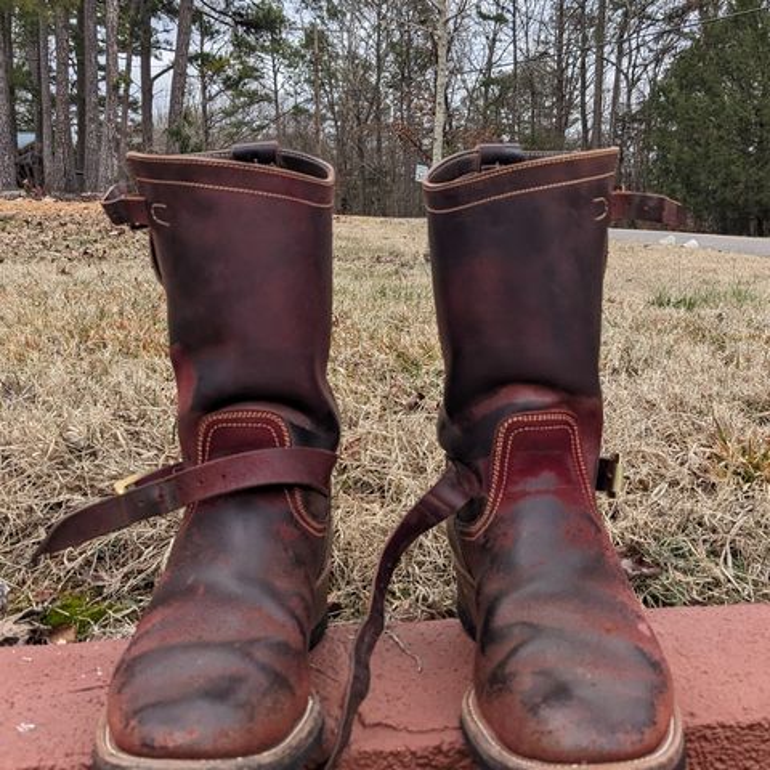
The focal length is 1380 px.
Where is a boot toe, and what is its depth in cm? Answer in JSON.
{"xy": [204, 703], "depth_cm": 70.2}
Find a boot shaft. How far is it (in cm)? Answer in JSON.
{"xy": [518, 286], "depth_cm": 81.1}
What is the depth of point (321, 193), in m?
0.828
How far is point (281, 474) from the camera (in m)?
0.793
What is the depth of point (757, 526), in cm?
105.1
